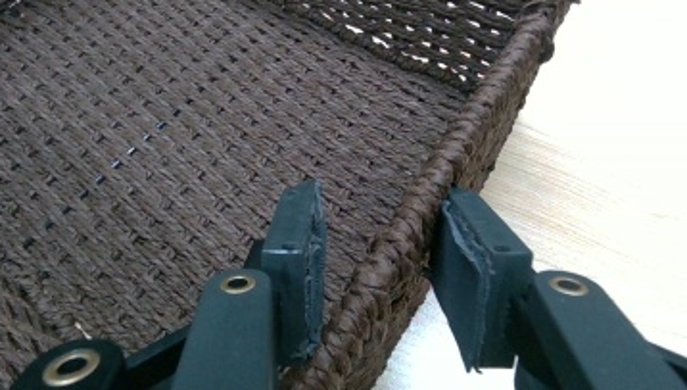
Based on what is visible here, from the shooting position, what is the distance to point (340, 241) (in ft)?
0.646

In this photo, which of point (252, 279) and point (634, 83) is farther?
point (634, 83)

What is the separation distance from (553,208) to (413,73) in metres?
0.110

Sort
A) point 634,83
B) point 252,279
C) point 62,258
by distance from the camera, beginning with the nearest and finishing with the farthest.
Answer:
point 252,279, point 62,258, point 634,83

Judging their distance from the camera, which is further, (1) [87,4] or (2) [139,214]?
(1) [87,4]

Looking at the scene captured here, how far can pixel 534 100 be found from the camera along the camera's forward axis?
0.263 metres

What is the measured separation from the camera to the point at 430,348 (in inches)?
7.43

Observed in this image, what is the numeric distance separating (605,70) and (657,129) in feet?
0.174

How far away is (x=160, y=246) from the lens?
200 mm

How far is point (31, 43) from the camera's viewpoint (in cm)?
28.3

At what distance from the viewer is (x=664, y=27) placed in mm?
293

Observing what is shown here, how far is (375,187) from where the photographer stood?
21.1cm

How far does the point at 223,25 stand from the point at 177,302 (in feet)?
0.620

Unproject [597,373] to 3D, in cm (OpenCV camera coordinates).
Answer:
(3.1, 2.2, 5.1)

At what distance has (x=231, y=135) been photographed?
23.5cm

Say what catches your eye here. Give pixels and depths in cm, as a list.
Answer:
- worktop (645,150): 24.0 cm

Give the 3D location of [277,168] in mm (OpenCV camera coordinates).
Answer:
(-35, -14, 222)

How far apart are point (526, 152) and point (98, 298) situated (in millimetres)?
235
